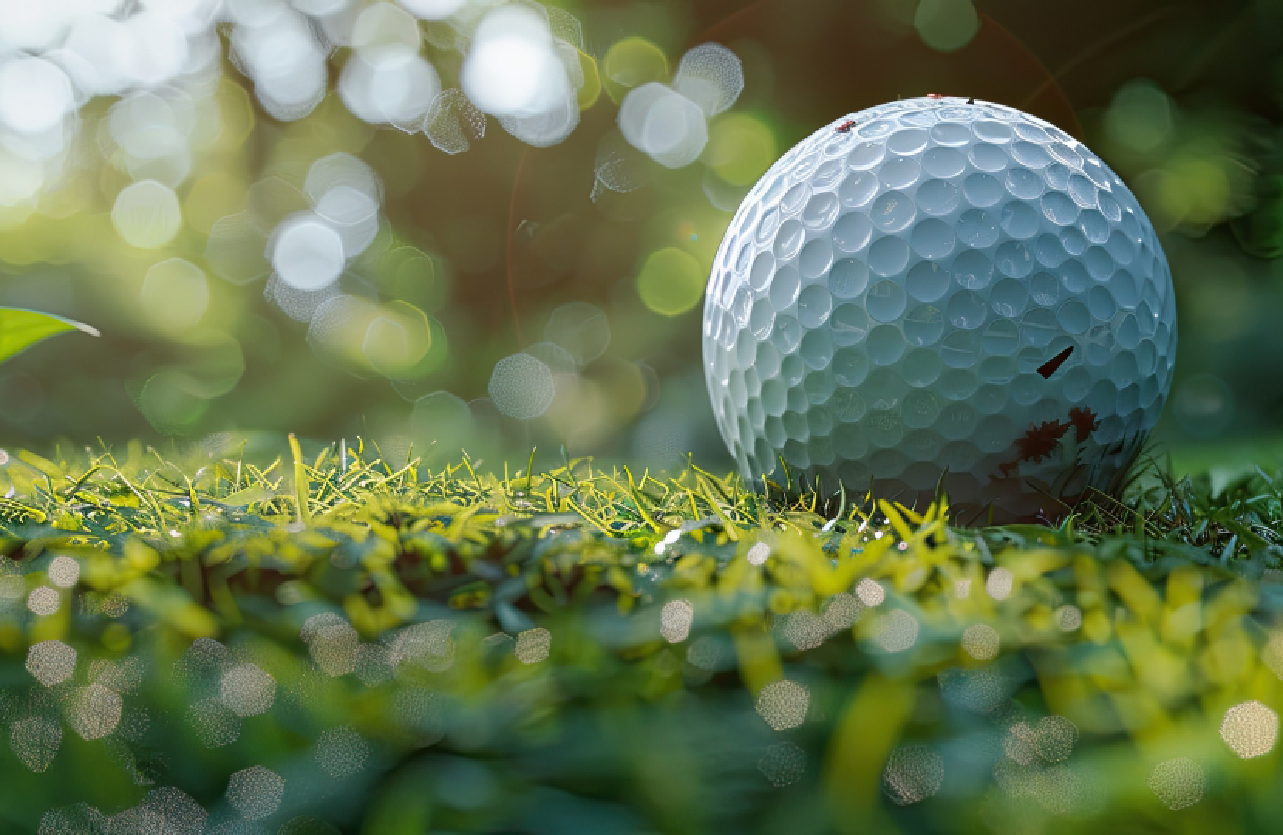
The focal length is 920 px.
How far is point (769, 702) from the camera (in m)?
0.04
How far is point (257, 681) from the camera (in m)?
0.04
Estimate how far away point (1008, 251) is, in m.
0.08
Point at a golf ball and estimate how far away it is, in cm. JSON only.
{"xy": [940, 316], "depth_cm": 8.0}
